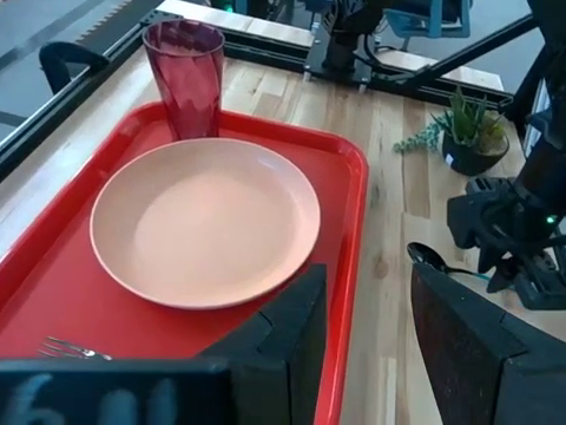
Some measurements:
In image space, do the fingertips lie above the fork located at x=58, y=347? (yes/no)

Yes

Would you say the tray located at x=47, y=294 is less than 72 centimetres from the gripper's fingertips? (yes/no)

Yes

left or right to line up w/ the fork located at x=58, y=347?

Left

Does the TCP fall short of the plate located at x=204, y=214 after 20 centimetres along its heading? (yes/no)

Yes

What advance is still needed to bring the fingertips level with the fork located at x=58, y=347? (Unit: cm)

19.0 centimetres

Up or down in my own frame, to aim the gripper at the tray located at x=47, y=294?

Down

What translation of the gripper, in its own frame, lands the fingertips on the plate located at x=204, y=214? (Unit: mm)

178 millimetres to the left, 104 millimetres down, 346 millimetres forward

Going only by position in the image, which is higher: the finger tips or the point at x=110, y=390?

The finger tips

